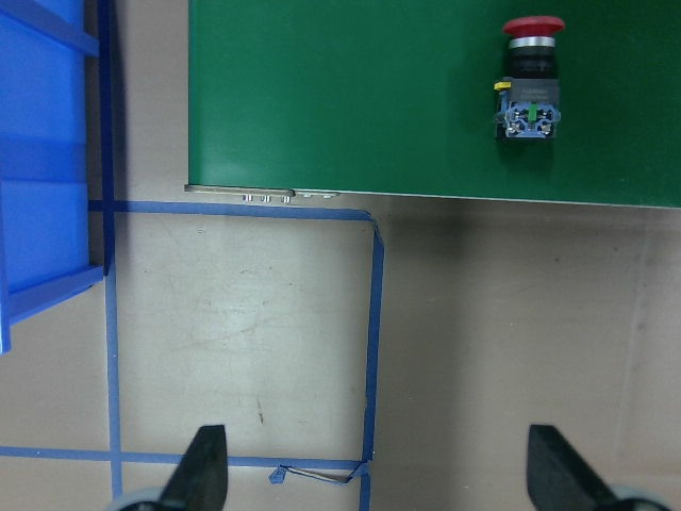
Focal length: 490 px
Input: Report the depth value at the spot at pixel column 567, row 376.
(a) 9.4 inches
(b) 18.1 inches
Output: (b) 18.1 inches
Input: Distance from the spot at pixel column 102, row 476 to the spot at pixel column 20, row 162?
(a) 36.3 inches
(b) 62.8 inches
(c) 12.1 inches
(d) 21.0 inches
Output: (c) 12.1 inches
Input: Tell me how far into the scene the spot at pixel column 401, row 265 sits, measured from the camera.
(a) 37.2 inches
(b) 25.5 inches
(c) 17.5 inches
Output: (c) 17.5 inches
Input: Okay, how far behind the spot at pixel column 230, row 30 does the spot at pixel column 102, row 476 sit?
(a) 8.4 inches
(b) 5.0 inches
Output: (b) 5.0 inches
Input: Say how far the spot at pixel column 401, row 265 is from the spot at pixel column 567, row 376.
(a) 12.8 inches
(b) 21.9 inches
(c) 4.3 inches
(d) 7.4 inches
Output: (d) 7.4 inches
